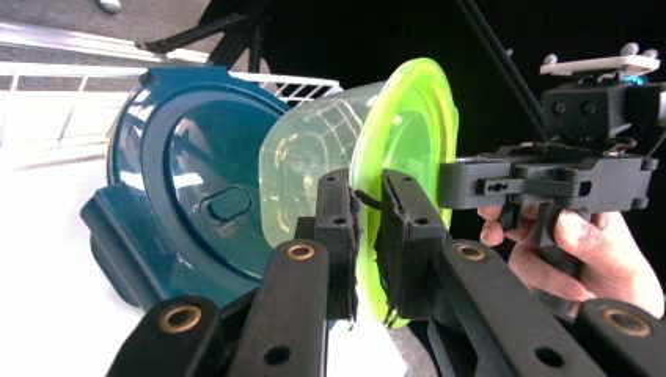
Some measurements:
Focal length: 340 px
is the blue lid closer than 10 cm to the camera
no

